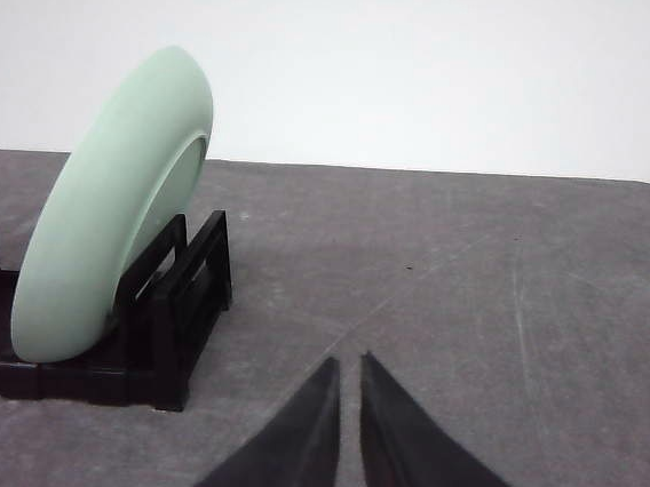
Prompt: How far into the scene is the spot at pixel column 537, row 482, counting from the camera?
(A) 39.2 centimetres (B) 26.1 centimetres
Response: B

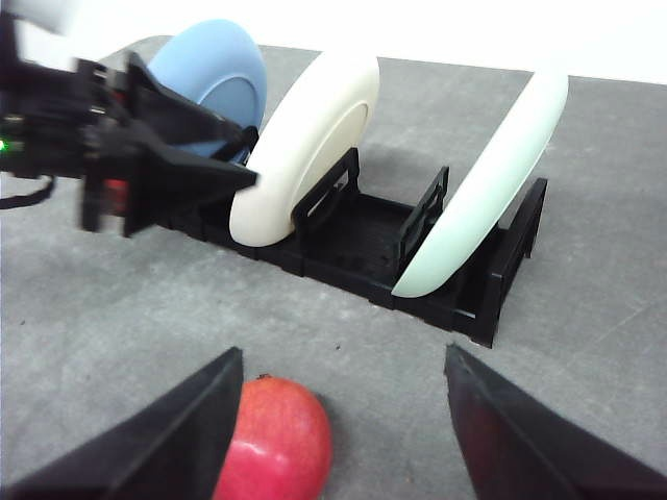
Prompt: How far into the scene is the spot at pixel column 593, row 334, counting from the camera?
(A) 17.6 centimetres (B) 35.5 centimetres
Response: B

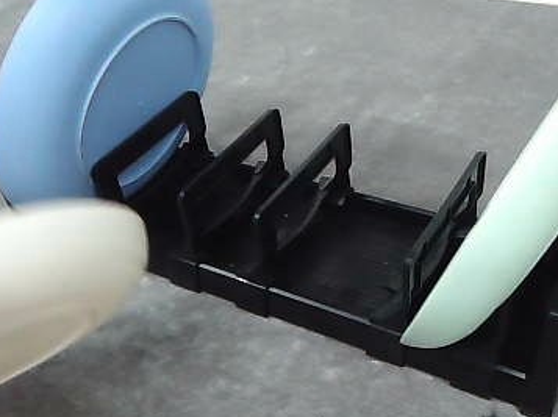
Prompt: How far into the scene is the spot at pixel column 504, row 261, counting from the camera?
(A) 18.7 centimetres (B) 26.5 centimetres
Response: B

